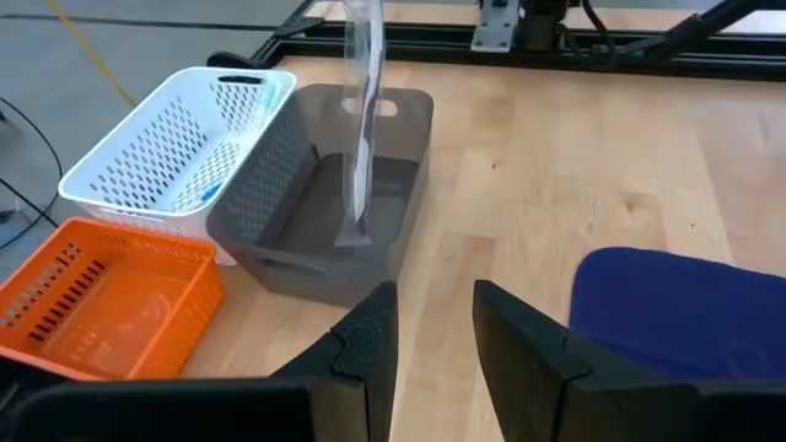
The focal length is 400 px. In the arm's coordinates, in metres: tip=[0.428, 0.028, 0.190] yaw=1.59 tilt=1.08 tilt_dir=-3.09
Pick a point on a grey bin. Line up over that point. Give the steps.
Grey bin: at (326, 214)
Spot straight below the gripper: below the picture
Error right in the picture ≈ -0.091 m
Error up in the picture ≈ 0.207 m
Picture right, in the arm's axes = (cos(yaw), sin(yaw)) = (cos(1.59), sin(1.59)) = (-0.019, 1.000)
Picture up, in the arm's axes = (-sin(yaw), cos(yaw)) = (-1.000, -0.019)
Move = error right * picture right + error up * picture up = -0.091 * (-0.019, 1.000) + 0.207 * (-1.000, -0.019) = (-0.205, -0.095) m
New position = tip + move = (0.428, 0.028) + (-0.205, -0.095) = (0.223, -0.067) m
Distance to move = sqrt((-0.205)^2 + (-0.095)^2) = 0.226 m
Lined up already (within 0.02 m)? 0.226 >= 0.02, so no
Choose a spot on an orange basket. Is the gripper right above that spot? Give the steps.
Orange basket: at (100, 295)
Spot straight below the gripper: below the picture
Error right in the picture ≈ -0.285 m
Error up in the picture ≈ 0.126 m
Picture right, in the arm's axes = (cos(yaw), sin(yaw)) = (cos(1.59), sin(1.59)) = (-0.019, 1.000)
Picture up, in the arm's axes = (-sin(yaw), cos(yaw)) = (-1.000, -0.019)
Move = error right * picture right + error up * picture up = -0.285 * (-0.019, 1.000) + 0.126 * (-1.000, -0.019) = (-0.121, -0.287) m
New position = tip + move = (0.428, 0.028) + (-0.121, -0.287) = (0.307, -0.259) m
Distance to move = sqrt((-0.121)^2 + (-0.287)^2) = 0.311 m
Lined up (within 0.02 m)? 0.311 >= 0.02, so no
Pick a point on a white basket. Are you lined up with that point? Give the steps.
White basket: at (186, 141)
Spot straight below the gripper: below the picture
Error right in the picture ≈ -0.250 m
Error up in the picture ≈ 0.297 m
Picture right, in the arm's axes = (cos(yaw), sin(yaw)) = (cos(1.59), sin(1.59)) = (-0.019, 1.000)
Picture up, in the arm's axes = (-sin(yaw), cos(yaw)) = (-1.000, -0.019)
Move = error right * picture right + error up * picture up = -0.250 * (-0.019, 1.000) + 0.297 * (-1.000, -0.019) = (-0.292, -0.256) m
New position = tip + move = (0.428, 0.028) + (-0.292, -0.256) = (0.136, -0.228) m
Distance to move = sqrt((-0.292)^2 + (-0.256)^2) = 0.388 m
Lined up (within 0.02 m)? 0.388 >= 0.02, so no
